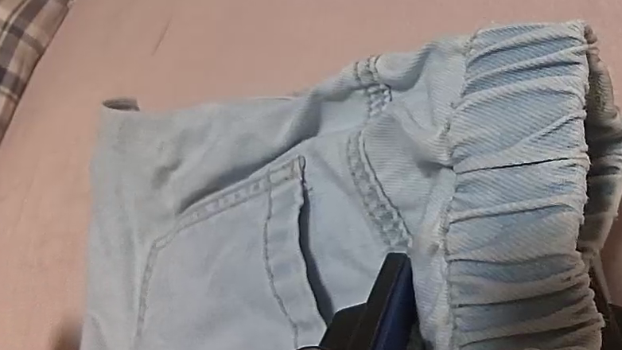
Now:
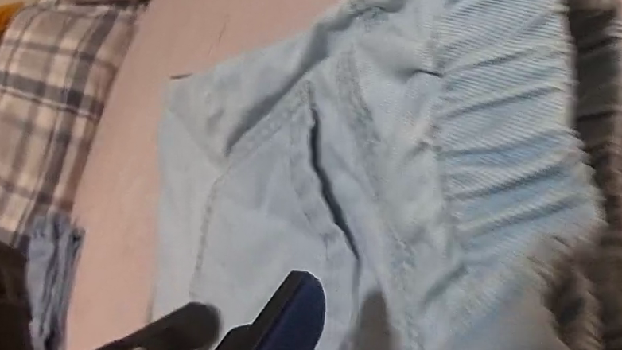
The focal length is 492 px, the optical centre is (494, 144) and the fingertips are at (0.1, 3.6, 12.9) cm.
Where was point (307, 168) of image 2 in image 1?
[292, 248]
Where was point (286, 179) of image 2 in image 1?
[253, 254]
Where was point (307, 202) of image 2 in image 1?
[283, 284]
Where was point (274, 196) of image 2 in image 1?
[223, 268]
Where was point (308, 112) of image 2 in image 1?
[297, 190]
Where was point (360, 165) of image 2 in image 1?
[364, 257]
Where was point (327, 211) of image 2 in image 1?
[311, 298]
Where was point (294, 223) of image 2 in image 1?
[253, 304]
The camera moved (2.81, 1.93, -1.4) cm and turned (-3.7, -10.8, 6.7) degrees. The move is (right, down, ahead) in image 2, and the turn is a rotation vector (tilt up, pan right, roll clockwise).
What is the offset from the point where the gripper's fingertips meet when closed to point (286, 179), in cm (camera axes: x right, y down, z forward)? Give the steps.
Match in image 1: (253, 254)
Lens distortion: too large to triangulate
Depth ≈ 16.4 cm
Right of the camera ≈ -7.4 cm
Down from the camera ≈ 1.2 cm
Offset = (right, down, depth) − fingertips = (-7.4, 1.2, 16.4) − (0.1, 3.6, 12.9) = (-7.5, -2.4, 3.5) cm
Between the fingers? no
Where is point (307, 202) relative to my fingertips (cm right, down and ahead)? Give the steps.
Match in image 1: (283, 284)
Lens distortion: too large to triangulate
Depth ≈ 15.7 cm
Right of the camera ≈ -6.3 cm
Down from the camera ≈ 2.0 cm
Offset = (right, down, depth) − fingertips = (-6.3, 2.0, 15.7) − (0.1, 3.6, 12.9) = (-6.4, -1.6, 2.8) cm
Between the fingers? no
